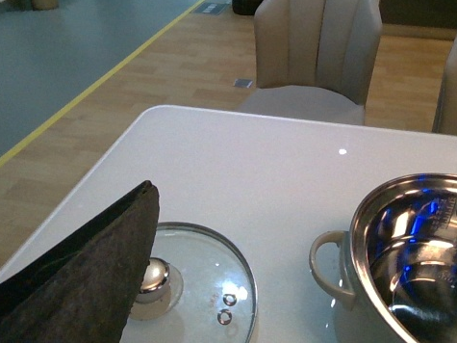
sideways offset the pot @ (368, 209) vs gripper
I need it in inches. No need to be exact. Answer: 3 in to the right
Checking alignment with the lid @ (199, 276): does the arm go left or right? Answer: left
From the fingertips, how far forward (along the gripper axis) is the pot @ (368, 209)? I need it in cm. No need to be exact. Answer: about 22 cm
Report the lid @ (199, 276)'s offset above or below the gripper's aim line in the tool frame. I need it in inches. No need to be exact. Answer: 13 in down
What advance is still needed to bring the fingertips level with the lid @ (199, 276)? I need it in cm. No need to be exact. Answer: about 24 cm
